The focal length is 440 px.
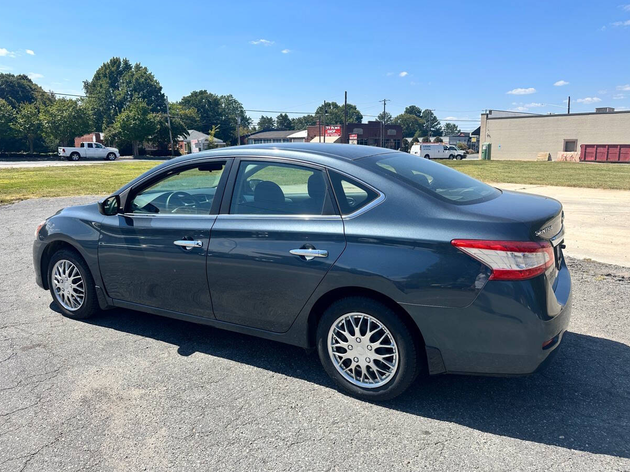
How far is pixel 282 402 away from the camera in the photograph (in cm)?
302

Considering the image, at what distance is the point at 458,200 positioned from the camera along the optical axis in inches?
118

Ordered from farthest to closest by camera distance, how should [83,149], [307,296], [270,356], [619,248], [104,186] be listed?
[83,149], [104,186], [619,248], [270,356], [307,296]

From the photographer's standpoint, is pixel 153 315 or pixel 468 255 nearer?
pixel 468 255

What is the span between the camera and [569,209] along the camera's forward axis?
11.1m

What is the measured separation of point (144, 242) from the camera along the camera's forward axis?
3.75 meters

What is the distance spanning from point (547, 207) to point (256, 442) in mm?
2488

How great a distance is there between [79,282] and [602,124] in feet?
190

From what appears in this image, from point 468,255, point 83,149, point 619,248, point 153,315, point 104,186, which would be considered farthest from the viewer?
point 83,149

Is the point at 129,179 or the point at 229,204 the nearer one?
the point at 229,204

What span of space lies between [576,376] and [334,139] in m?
76.0

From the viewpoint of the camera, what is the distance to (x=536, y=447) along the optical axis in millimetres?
2525

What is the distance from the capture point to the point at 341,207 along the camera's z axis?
3052 mm

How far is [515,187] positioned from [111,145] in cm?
6195

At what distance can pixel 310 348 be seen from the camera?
3.26m

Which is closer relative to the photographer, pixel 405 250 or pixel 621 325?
pixel 405 250

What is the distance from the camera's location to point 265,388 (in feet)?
10.5

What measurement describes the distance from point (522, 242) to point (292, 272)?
4.84ft

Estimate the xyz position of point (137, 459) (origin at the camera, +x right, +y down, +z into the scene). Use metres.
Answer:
(-1.00, 1.26, 2.51)

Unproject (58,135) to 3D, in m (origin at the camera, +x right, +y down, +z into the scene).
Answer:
(-33.69, -13.25, 57.99)

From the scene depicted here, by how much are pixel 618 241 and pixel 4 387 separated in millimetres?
8617

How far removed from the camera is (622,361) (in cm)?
345

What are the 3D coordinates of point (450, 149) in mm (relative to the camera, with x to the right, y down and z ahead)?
(16353, -10483, 53002)
